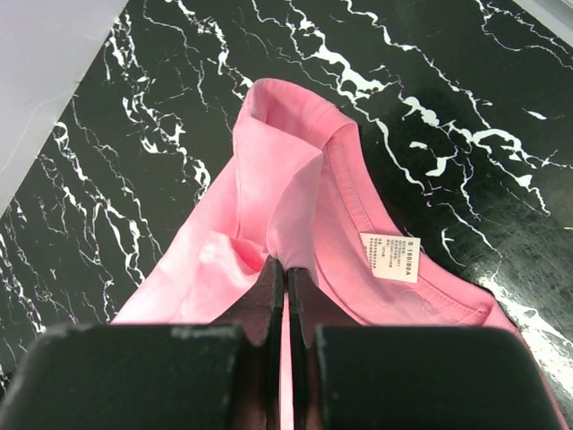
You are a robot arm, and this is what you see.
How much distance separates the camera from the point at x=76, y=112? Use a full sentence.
From where the picture was taken, the point at x=76, y=112 is about 40.7cm away.

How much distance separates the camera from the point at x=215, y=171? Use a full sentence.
From where the picture was taken, the point at x=215, y=171 is about 31.9cm away.

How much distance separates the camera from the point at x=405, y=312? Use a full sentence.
From where the picture was taken, the point at x=405, y=312 is about 24.5cm away.

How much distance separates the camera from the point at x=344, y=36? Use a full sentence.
From where the picture was taken, the point at x=344, y=36 is about 26.2cm away.

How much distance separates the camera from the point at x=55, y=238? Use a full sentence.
From where the picture was taken, the point at x=55, y=238 is about 43.2cm away.

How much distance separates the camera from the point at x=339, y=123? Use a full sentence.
From where the picture was taken, the point at x=339, y=123 is about 25.3cm away.

